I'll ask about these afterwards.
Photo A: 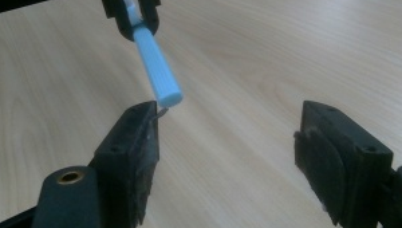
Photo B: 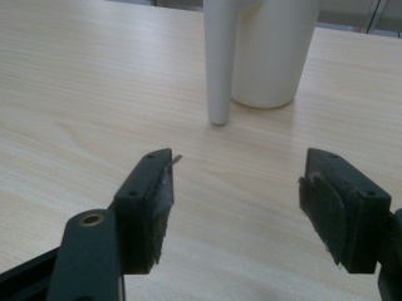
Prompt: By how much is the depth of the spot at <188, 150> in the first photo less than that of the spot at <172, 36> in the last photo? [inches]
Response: 6.9 inches

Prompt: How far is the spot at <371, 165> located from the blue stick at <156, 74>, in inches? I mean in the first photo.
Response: approximately 4.2 inches

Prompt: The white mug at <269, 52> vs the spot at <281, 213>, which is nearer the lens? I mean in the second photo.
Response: the spot at <281, 213>

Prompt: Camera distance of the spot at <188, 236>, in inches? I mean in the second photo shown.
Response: approximately 6.1 inches

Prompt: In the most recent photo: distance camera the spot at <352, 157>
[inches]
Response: approximately 7.8 inches

